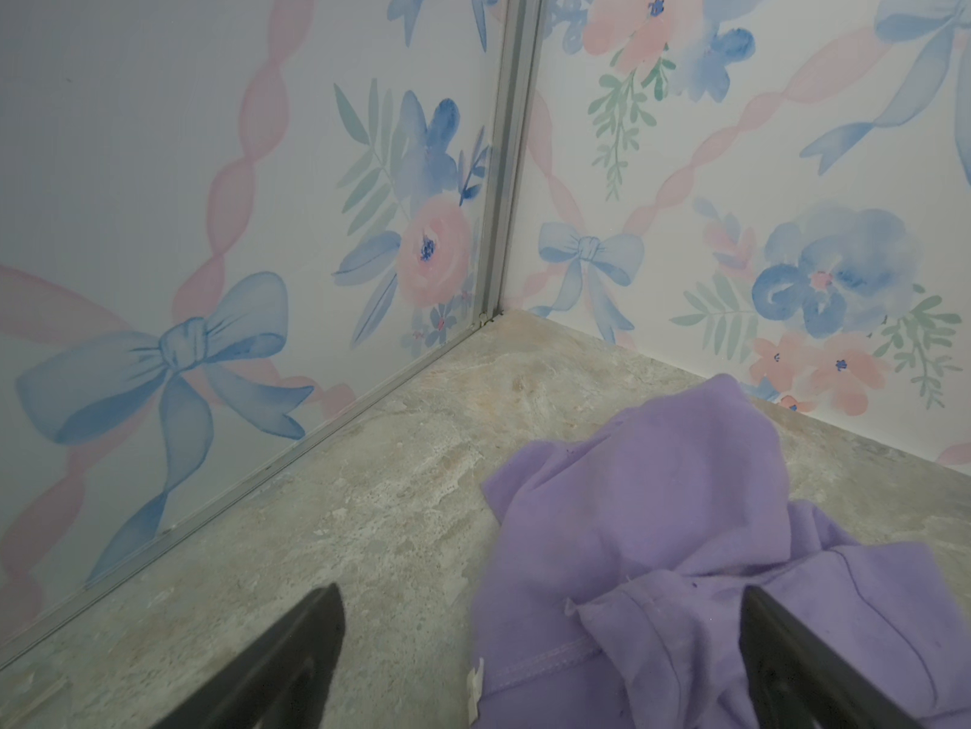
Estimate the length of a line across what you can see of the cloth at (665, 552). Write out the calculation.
Real span ≈ 22.6 cm
Endpoints: (493, 552), (929, 552)
Span in the image = 929 - 493 = 436 px
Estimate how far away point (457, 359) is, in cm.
42.9
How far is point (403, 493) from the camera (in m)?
0.28
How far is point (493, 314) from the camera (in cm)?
60.4
